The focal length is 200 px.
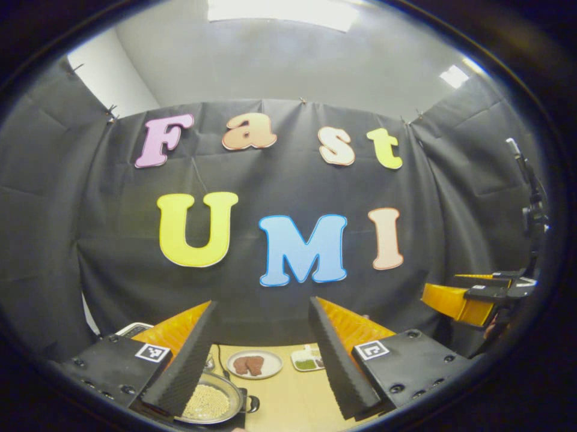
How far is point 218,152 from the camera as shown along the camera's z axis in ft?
2.684

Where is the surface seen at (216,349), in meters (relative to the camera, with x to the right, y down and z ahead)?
(-0.296, 0.701, 0.630)

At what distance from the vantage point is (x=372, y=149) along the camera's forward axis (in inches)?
38.10

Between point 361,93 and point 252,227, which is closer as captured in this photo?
point 252,227

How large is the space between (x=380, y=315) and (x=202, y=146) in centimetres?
132.9

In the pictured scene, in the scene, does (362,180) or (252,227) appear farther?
(362,180)

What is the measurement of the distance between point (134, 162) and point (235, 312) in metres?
0.964

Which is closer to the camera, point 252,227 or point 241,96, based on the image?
point 252,227

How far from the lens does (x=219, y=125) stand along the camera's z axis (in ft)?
2.770

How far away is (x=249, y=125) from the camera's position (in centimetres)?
86.6

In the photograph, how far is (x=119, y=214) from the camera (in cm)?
64.1

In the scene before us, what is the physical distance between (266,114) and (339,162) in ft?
1.577

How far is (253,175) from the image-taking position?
82.1 centimetres

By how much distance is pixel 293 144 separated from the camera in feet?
2.907

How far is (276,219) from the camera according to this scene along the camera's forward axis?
0.793m

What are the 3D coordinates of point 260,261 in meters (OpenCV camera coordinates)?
(-0.110, 0.210, 0.755)

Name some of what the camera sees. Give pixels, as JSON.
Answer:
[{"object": "steel pot", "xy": [209, 401]}, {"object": "cooktop", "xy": [243, 418]}]

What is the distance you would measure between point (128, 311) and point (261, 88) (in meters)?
2.740
